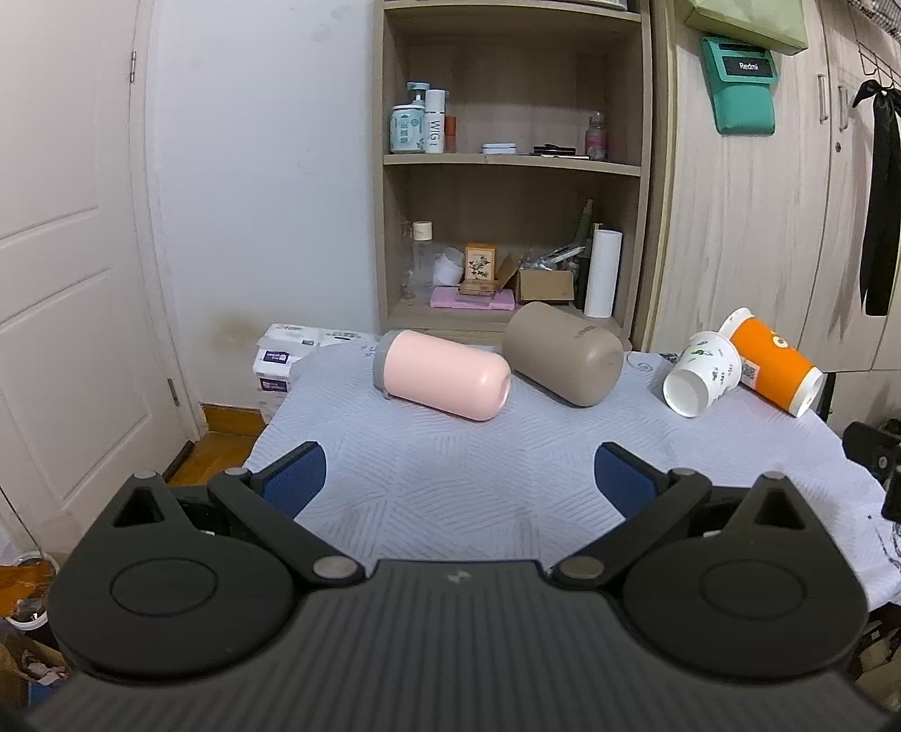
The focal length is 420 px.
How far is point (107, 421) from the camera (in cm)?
90.1
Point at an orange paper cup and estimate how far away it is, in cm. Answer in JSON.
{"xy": [777, 372], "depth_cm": 36.0}
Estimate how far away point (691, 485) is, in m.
0.083
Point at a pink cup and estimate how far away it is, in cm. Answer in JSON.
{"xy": [451, 377], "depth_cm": 35.0}
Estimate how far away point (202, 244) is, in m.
1.105
